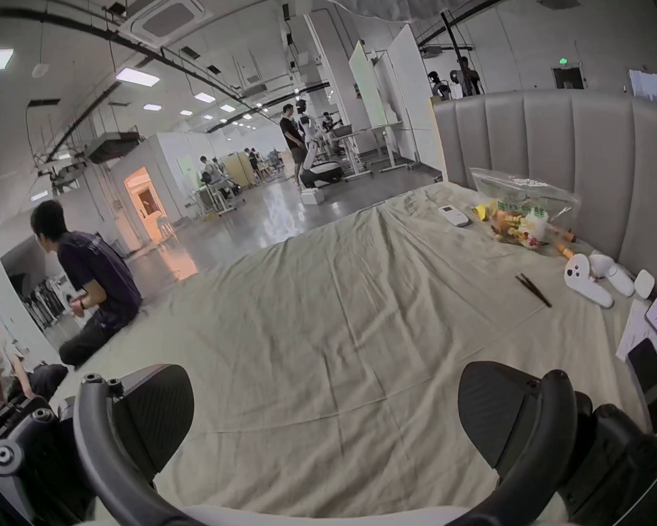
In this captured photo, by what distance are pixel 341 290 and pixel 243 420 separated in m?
0.351

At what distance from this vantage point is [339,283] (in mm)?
589

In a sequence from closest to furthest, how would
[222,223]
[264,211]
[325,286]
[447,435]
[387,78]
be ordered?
[447,435] → [325,286] → [387,78] → [264,211] → [222,223]

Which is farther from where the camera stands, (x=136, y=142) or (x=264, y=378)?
(x=136, y=142)

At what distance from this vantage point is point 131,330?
2.378 feet

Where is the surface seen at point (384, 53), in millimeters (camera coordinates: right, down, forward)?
(786, -2846, 2350)

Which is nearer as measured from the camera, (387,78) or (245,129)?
(387,78)

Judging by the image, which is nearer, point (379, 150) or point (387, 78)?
point (387, 78)

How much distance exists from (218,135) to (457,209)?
728.8 centimetres

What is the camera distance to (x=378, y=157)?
4456 mm

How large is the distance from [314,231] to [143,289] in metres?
3.264

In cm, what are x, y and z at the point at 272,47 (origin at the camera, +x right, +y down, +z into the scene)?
(-160.4, -608.8, 477.7)

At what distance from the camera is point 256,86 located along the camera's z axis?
5623 millimetres

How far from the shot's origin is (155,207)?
577.7cm

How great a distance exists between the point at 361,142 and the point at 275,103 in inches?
123.01

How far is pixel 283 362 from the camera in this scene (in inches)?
16.72

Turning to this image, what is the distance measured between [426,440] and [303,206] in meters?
3.227

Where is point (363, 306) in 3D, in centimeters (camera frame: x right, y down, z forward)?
(7.2, 9.2, 49.1)

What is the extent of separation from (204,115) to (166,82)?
1.667 meters

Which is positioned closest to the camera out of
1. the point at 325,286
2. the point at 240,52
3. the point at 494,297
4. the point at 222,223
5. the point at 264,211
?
the point at 494,297

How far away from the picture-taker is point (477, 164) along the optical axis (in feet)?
2.200

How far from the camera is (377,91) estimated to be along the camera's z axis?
294.3 centimetres

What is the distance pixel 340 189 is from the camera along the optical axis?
3356mm
